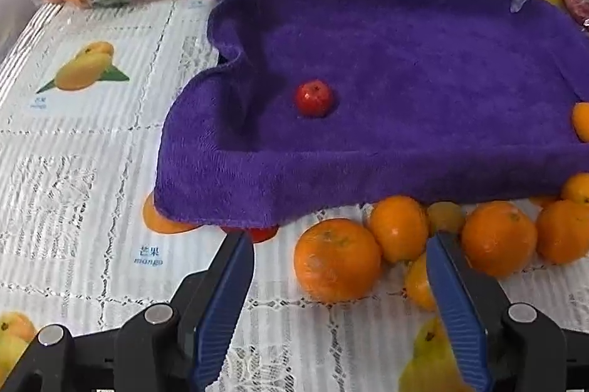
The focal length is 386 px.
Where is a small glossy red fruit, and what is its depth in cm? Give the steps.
Pixel: (313, 99)
Endpoints: (295, 98), (335, 98)
Size in pixels = 335 - 295 = 40 px
Actual size: about 2.7 cm
Distance = focal length * actual size / size in pixels = 386 * 2.7 / 40 = 26.1 cm
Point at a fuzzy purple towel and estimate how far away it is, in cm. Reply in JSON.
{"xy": [409, 76], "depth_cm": 29.3}
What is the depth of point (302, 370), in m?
0.161
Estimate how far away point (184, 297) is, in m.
0.081
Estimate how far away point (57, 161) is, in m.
0.212
